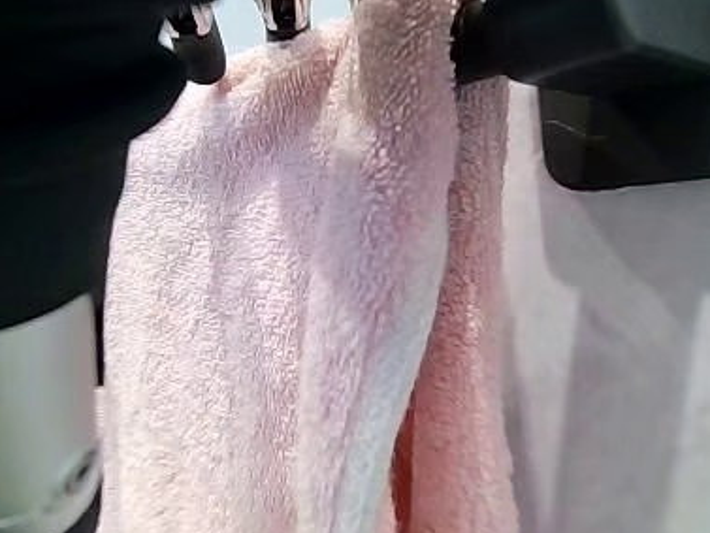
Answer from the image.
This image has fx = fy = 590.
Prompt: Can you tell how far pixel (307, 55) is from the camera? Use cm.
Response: 15.8 cm.

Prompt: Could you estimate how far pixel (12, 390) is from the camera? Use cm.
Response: 6.6 cm.

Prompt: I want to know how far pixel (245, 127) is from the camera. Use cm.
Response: 17.0 cm.

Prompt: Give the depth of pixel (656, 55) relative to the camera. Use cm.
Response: 13.4 cm.

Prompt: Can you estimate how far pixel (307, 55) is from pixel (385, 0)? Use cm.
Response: 3.5 cm.

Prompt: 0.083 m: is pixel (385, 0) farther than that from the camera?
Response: Yep.

